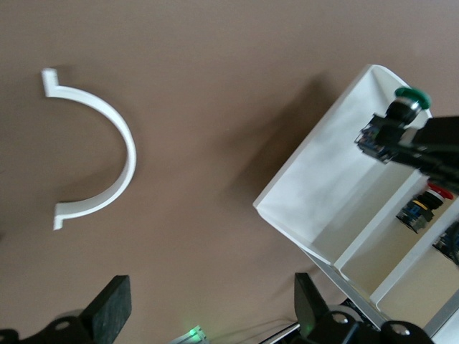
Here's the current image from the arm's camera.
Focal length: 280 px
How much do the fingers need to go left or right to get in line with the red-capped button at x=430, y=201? 31 cm to the right
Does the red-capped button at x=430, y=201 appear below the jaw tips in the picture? No
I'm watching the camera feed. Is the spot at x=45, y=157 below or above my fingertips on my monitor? Above
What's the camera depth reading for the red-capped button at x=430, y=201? About 41 cm
